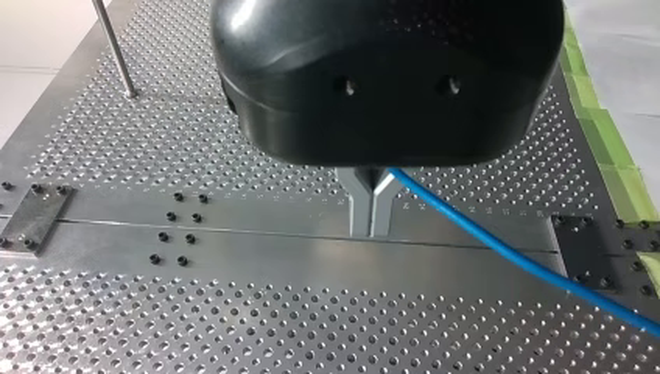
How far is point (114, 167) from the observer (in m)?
0.607

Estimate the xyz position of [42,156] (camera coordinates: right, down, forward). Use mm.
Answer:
(-380, -59, 616)

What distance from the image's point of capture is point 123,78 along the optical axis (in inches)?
26.63

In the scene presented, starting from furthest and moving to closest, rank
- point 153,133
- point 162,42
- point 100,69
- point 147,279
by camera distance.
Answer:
point 162,42 > point 100,69 > point 153,133 > point 147,279

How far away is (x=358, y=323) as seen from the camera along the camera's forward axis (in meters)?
0.474

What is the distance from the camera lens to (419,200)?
58.2 cm

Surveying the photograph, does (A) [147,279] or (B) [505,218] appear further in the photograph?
(B) [505,218]

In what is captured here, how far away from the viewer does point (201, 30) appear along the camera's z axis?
82.1 cm

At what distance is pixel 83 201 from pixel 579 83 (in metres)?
0.731

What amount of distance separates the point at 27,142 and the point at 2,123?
1.263 metres

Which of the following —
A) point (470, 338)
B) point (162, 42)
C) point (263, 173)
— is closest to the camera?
point (470, 338)

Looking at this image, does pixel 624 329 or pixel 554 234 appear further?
pixel 554 234

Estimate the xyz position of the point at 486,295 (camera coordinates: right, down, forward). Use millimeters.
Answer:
(159, 98, 498)

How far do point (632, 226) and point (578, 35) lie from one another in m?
0.438

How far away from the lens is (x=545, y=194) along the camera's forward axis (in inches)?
23.32

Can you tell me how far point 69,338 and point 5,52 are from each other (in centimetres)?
178.0

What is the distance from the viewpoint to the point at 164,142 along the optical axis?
63.9cm

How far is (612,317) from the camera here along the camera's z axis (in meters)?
0.485

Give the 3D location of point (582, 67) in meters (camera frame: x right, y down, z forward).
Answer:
(0.403, -0.218, 0.773)

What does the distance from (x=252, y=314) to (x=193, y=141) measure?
10.85 inches

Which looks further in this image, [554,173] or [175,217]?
[554,173]

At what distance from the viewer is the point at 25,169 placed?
601 millimetres
